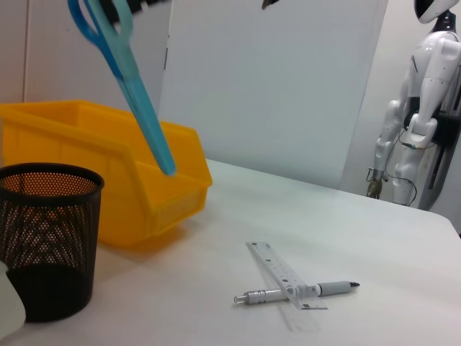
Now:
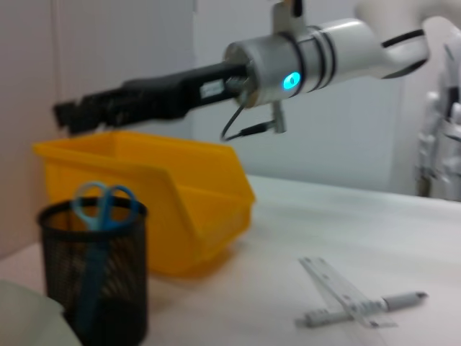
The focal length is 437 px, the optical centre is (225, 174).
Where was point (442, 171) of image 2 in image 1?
[394, 176]
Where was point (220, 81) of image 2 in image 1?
moved
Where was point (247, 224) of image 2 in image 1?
[202, 205]
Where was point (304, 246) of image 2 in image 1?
[253, 231]
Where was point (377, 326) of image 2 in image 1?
[309, 308]
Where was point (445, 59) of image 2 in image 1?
[411, 69]
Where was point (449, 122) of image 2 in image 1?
[406, 130]
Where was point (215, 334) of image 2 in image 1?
[157, 306]
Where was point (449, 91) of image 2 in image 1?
[410, 100]
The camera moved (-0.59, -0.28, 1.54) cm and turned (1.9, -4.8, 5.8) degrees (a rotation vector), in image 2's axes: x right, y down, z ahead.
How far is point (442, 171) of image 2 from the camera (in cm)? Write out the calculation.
In image 1: (394, 176)
Lens distortion: small
Without the rotation = (394, 176) rotated by (-1.9, 4.8, -5.8) degrees = (438, 171)
Disparity in x = 438 - 442 = -4 px, too small to triangulate
Estimated depth ≈ 177.0 cm
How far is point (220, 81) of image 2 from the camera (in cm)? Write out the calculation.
In image 1: it moved, so can't triangulate
Estimated depth ≈ 36.4 cm
